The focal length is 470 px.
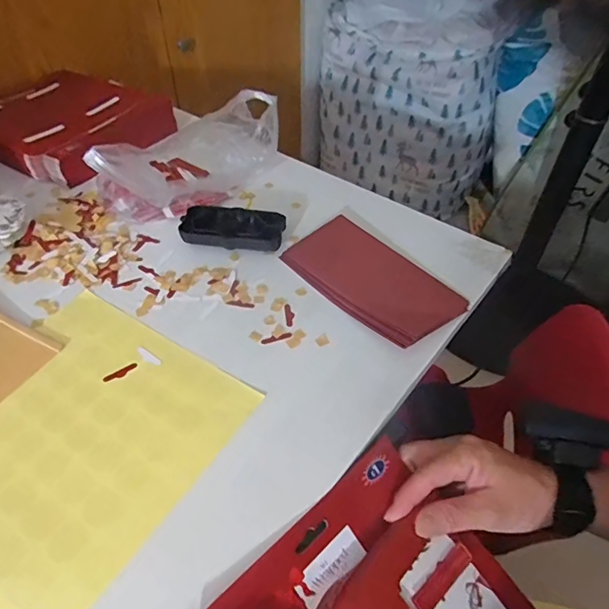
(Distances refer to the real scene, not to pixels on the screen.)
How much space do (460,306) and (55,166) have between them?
50.4cm

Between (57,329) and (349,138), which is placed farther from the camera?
(349,138)

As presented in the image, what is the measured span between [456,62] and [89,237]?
999 mm

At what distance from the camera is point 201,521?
0.326m

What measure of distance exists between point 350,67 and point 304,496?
1.255m

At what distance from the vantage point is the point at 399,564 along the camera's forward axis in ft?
1.098

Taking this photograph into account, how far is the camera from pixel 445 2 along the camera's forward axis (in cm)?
116.2

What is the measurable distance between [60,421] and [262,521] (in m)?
0.179

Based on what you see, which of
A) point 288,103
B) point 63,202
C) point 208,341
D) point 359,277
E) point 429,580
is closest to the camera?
point 429,580

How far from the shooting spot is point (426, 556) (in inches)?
13.02

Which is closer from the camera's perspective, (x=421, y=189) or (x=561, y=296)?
(x=561, y=296)

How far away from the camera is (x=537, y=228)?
1.142m

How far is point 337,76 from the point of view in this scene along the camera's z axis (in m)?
1.333

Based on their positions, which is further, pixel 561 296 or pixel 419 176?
pixel 419 176

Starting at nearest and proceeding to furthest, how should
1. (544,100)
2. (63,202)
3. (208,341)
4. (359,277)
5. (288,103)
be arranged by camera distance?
(208,341), (359,277), (63,202), (544,100), (288,103)

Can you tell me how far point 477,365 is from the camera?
3.525ft

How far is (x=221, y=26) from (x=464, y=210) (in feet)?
2.760

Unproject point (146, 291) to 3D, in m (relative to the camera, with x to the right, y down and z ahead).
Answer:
(-0.159, -0.013, 0.470)

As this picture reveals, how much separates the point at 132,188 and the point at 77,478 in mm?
289

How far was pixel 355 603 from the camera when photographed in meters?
0.324

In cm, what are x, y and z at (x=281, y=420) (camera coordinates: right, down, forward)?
(-1.8, 9.3, 37.5)

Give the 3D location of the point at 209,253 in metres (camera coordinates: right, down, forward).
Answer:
(-0.103, -0.056, 0.511)

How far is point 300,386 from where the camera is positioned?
395 millimetres
